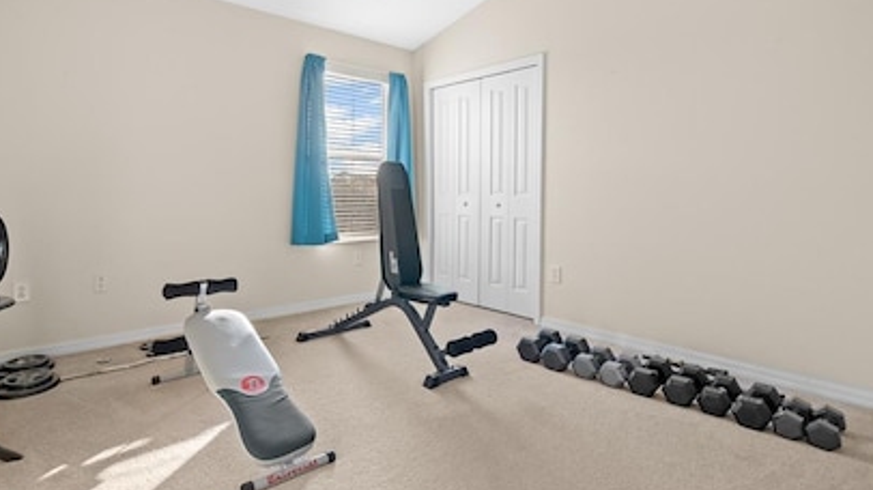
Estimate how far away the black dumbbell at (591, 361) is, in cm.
293.8
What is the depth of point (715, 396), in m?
2.473
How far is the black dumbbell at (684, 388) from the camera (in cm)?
257.0
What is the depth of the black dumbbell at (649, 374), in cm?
269.7
